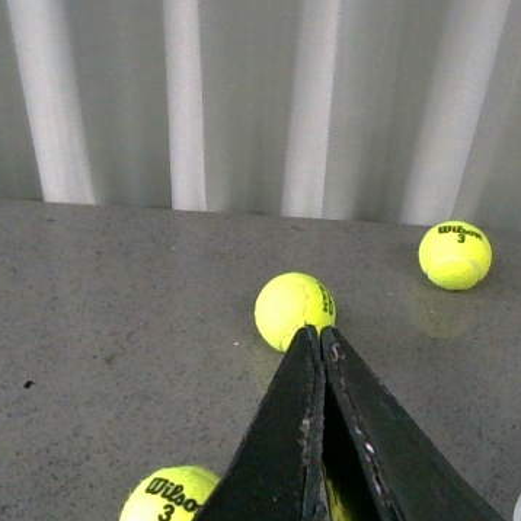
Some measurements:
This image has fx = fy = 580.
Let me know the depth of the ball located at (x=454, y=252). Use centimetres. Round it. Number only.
55
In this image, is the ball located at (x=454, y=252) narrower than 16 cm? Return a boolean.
true
